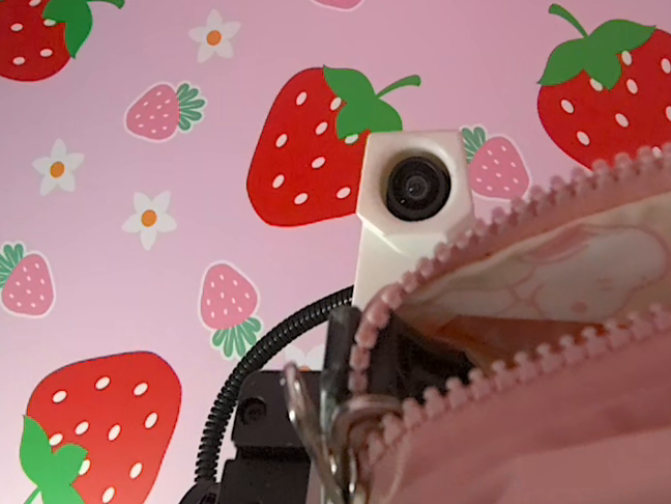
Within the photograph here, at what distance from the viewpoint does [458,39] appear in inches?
29.90

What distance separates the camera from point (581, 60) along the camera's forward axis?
2.393ft

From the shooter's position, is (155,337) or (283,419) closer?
(283,419)

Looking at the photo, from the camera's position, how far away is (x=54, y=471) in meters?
0.77

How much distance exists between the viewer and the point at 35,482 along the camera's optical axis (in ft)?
2.54

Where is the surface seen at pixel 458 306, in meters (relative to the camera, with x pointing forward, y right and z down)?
(0.113, 0.020, 0.008)

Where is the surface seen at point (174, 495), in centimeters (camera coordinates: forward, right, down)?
(74.5, -16.1, 22.5)

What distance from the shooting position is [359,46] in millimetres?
780

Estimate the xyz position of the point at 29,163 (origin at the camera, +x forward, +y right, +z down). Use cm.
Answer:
(83.5, -36.2, -10.3)

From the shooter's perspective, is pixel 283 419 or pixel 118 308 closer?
pixel 283 419

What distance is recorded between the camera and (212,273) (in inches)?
30.41

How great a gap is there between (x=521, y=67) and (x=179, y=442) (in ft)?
1.70

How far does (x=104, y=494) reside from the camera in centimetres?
76.0

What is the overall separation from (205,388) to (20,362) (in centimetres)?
21.6

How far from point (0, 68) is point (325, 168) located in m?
0.44

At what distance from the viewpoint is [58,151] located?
0.83 m

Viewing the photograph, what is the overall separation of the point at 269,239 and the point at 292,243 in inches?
1.04

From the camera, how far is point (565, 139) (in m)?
0.72

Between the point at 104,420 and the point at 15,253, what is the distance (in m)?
0.21

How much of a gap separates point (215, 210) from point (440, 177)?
1.953 feet
